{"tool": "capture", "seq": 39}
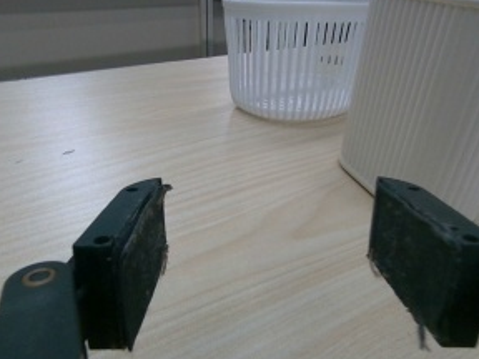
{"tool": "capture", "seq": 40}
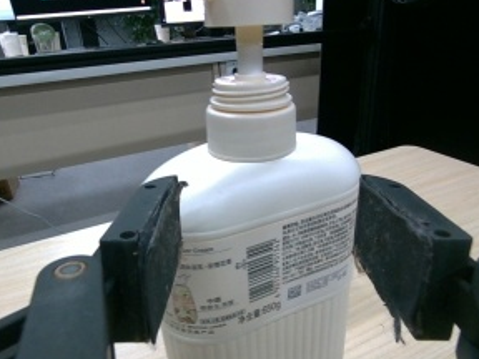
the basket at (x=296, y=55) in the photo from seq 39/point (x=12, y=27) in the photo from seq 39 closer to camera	basket at (x=296, y=55) in the photo from seq 39
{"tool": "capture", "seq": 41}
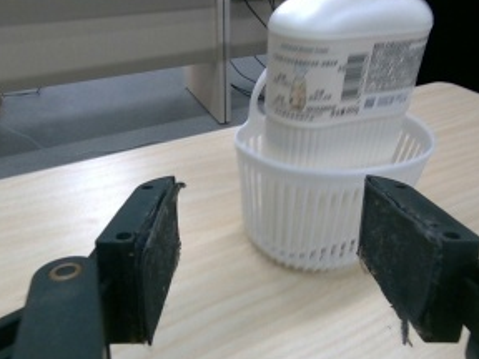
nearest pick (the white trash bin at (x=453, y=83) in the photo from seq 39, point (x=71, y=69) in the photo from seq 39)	white trash bin at (x=453, y=83) in the photo from seq 39
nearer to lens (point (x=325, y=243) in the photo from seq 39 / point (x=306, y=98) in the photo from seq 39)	point (x=325, y=243) in the photo from seq 39
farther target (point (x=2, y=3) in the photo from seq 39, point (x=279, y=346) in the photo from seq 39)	point (x=2, y=3) in the photo from seq 39
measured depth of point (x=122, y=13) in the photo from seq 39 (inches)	56
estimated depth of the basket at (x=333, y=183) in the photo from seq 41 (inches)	9
